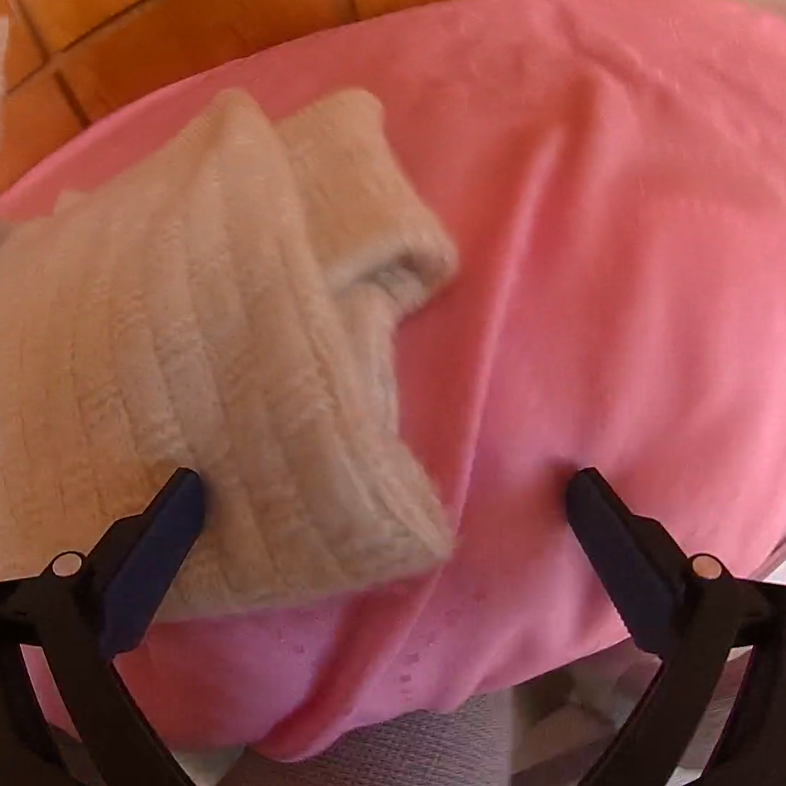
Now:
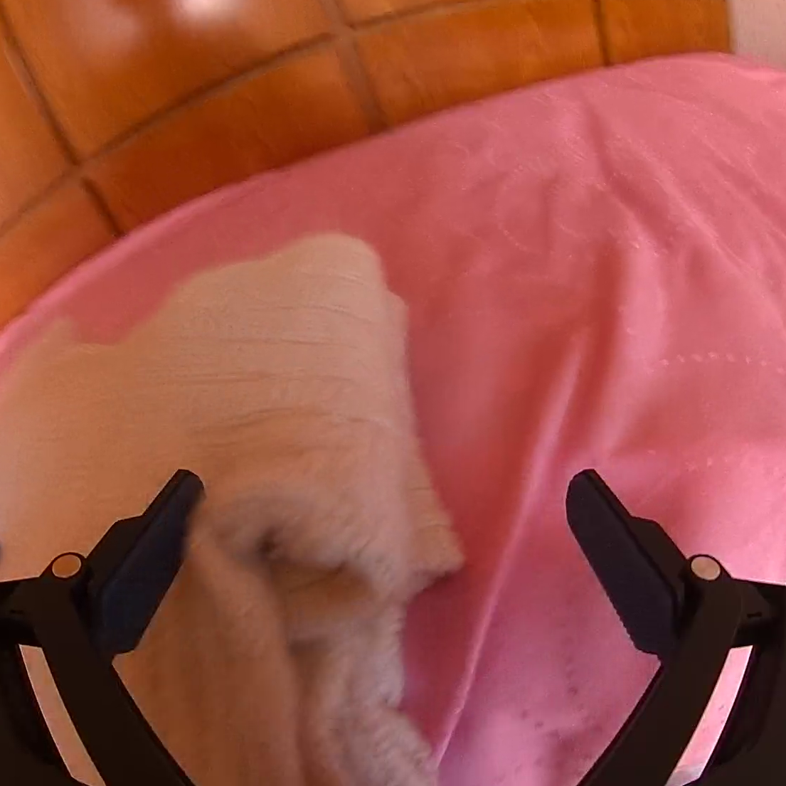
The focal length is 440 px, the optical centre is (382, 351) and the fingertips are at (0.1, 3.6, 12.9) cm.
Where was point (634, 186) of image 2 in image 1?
[604, 53]
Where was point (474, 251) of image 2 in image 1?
[450, 85]
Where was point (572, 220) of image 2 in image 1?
[543, 67]
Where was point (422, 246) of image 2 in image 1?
[401, 83]
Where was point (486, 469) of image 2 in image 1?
[474, 213]
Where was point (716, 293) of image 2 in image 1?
[682, 120]
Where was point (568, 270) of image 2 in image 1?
[541, 96]
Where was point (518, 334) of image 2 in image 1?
[495, 136]
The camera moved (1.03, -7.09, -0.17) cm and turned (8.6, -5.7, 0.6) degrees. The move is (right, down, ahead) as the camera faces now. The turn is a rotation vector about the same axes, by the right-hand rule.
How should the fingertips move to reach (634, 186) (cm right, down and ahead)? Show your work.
In image 1: (604, 53)
Lens distortion: too large to triangulate
Depth by eye ≈ 25.1 cm
Right of the camera ≈ 17.4 cm
Down from the camera ≈ -11.4 cm
Offset = (right, down, depth) - fingertips = (17.4, -11.4, 25.1) - (0.1, 3.6, 12.9) = (17.3, -15.0, 12.2) cm
Between the fingers? no
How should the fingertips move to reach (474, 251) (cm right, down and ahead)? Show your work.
In image 1: (450, 85)
Lens distortion: too large to triangulate
Depth by eye ≈ 25.1 cm
Right of the camera ≈ 5.5 cm
Down from the camera ≈ -5.9 cm
Offset = (right, down, depth) - fingertips = (5.5, -5.9, 25.1) - (0.1, 3.6, 12.9) = (5.4, -9.5, 12.2) cm
Between the fingers? no
